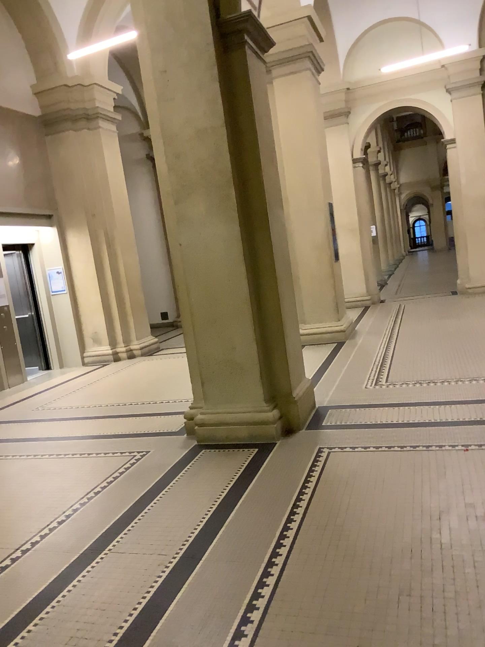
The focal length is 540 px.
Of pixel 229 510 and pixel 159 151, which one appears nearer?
pixel 229 510

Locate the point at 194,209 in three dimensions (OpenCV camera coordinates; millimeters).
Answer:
(-366, -833, 4191)

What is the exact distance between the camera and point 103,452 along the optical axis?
14.5ft

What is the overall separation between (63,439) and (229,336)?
1.96 metres

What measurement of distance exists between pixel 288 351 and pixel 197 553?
202 centimetres

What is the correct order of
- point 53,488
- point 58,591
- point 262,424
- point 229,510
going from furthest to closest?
1. point 262,424
2. point 53,488
3. point 229,510
4. point 58,591

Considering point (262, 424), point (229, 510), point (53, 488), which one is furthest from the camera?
point (262, 424)

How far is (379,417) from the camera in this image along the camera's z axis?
14.0 ft

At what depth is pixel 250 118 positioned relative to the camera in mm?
4152

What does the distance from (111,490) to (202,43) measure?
10.8 feet

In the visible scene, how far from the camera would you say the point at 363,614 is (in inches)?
81.9

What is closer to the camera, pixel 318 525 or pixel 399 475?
pixel 318 525

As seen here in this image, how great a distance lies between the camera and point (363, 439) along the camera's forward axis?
3850 mm

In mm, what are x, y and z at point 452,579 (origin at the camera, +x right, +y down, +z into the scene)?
(863, 1074, 2195)

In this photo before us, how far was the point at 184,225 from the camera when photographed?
4.25 metres

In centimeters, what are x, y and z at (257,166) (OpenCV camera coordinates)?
(13, -117, 420)

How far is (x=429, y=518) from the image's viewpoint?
2.67 m

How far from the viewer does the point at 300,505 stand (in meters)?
3.00

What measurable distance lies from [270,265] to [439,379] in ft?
6.56

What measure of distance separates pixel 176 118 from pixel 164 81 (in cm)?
30

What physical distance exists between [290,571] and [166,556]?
664mm

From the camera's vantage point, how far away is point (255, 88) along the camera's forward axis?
4254 millimetres

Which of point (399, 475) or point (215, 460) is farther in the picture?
point (215, 460)
